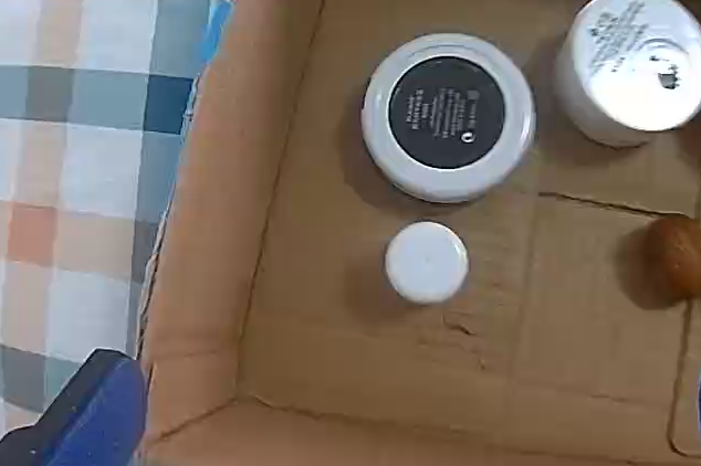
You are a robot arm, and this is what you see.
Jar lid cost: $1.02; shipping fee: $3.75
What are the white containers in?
An open cardboard box
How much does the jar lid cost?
The jar lid costs $1.02.
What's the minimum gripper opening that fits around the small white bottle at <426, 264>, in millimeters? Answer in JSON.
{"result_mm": 32}
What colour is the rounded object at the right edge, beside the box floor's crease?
Brown
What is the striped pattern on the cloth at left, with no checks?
It's actually checked, not just striped.
